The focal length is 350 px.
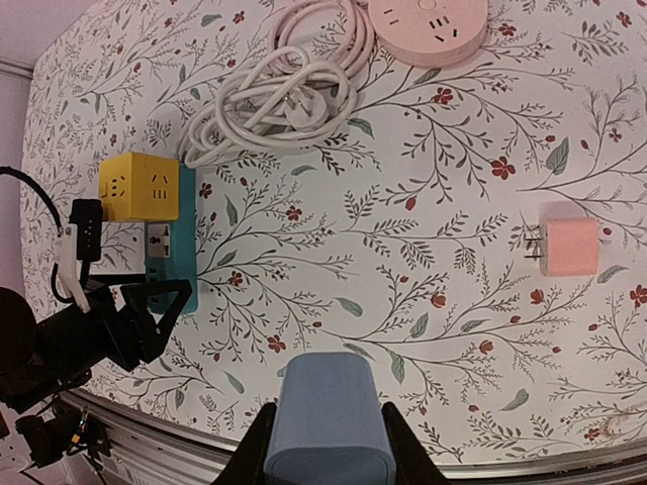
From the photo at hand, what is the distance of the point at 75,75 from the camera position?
17.81 inches

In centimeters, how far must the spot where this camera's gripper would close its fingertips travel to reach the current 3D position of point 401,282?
19.0

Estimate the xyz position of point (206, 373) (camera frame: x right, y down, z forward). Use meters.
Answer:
(-0.131, 0.146, 0.347)

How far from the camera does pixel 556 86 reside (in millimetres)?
220

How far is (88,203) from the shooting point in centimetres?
24.4

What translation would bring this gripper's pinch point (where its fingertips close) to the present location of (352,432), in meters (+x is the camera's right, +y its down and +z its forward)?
(0.004, -0.013, -0.029)

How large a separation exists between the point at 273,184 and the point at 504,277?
21.4cm

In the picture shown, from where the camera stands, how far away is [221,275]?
334mm

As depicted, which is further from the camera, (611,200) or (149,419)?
(149,419)

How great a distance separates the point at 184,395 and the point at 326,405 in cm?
36.5

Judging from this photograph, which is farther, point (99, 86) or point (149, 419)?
point (99, 86)

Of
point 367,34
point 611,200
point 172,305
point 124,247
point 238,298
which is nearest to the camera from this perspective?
point 611,200

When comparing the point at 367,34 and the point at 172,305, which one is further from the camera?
the point at 172,305

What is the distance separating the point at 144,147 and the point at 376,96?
0.28 metres

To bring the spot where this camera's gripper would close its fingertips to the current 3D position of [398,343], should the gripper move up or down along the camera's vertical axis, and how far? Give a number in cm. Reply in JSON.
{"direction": "down", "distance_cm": 3.2}

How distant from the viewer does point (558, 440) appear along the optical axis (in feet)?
0.73

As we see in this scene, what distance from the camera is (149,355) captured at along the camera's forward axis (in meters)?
0.26

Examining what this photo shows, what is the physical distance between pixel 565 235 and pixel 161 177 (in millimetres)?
335

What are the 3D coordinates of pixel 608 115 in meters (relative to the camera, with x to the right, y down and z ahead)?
(0.233, -0.103, 0.205)

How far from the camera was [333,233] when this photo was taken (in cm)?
29.2

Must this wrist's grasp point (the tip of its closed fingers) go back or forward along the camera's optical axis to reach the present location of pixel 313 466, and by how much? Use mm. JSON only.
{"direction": "back", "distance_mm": 32}

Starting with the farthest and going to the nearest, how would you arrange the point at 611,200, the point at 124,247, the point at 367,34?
the point at 124,247 → the point at 367,34 → the point at 611,200

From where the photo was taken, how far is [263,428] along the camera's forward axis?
7.7 cm

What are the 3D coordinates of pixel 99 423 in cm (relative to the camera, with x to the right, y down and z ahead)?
(-38.2, 31.0, 44.0)

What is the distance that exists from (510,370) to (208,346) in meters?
0.29

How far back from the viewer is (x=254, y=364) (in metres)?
0.33

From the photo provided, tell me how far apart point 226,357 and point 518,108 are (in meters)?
0.36
